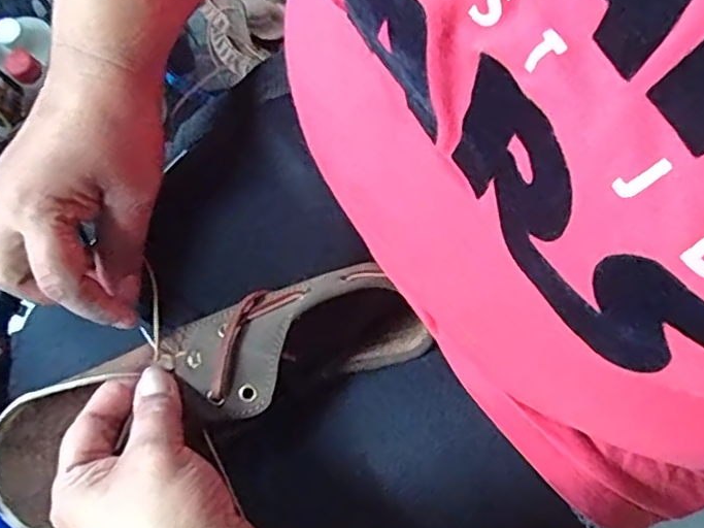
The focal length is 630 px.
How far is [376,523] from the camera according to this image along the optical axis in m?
0.309

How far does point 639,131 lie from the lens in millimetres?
139

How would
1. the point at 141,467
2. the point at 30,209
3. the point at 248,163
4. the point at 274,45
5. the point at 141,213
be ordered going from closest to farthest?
the point at 141,467 → the point at 30,209 → the point at 141,213 → the point at 248,163 → the point at 274,45

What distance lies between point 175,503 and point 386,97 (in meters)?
0.177

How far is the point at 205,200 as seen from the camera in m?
0.359

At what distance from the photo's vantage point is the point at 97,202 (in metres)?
0.305

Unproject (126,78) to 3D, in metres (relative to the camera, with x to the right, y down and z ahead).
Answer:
(-0.103, -0.084, 0.303)

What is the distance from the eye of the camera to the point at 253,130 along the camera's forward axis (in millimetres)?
358

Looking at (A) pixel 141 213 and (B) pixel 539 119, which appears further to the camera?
(A) pixel 141 213

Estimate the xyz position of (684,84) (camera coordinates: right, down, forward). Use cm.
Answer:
(7.2, -3.9, 13.3)

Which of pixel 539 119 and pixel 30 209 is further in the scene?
pixel 30 209

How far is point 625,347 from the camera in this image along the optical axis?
174 mm

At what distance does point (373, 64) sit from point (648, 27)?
106 millimetres

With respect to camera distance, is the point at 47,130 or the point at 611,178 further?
the point at 47,130

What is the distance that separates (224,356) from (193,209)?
0.298 ft

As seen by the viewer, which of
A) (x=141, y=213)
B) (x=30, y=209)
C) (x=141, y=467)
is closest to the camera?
(x=141, y=467)

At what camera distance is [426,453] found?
1.064ft

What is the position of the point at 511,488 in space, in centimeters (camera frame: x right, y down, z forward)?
(8.1, 11.3, 30.4)

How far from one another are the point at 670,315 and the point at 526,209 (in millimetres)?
50

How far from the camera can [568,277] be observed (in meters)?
0.173

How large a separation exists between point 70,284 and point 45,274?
1.1 cm

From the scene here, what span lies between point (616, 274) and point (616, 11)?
6.3cm

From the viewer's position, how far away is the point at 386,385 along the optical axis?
34.3 cm
